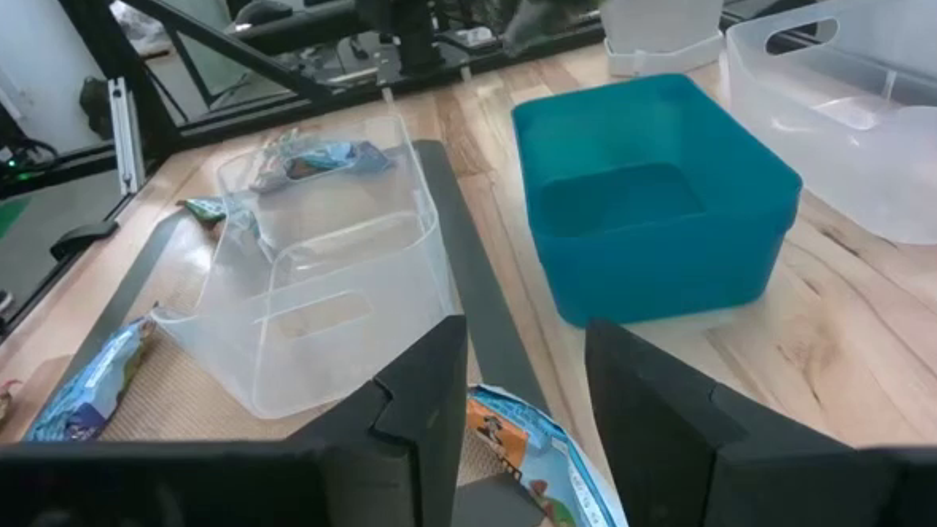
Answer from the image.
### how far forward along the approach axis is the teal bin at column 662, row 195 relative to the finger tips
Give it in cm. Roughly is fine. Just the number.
26

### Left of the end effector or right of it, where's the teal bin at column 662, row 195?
right

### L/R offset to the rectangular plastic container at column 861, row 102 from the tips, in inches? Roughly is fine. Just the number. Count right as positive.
11

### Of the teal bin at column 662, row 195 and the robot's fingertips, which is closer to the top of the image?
the teal bin at column 662, row 195

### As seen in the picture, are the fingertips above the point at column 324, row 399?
yes

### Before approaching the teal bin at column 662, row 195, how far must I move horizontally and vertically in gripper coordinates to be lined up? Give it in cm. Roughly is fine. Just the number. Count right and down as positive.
(12, 4)

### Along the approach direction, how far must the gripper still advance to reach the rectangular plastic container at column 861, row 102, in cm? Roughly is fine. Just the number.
32

